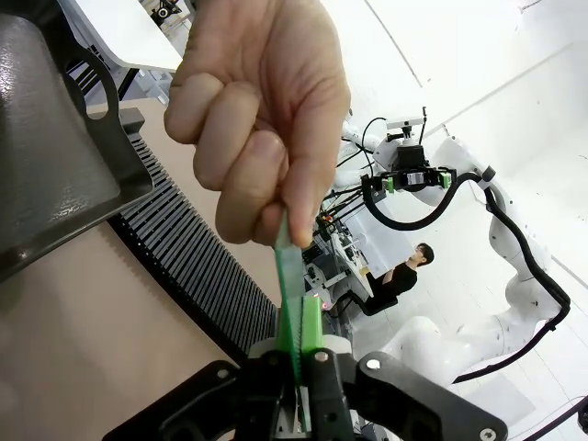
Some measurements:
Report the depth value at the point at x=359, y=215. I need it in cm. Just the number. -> 250.7
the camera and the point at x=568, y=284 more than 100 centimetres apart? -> yes
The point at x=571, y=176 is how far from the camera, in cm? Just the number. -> 335.1
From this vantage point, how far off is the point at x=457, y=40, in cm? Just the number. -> 347.8
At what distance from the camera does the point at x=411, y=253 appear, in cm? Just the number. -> 240.4
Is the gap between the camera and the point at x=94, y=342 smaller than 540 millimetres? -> yes
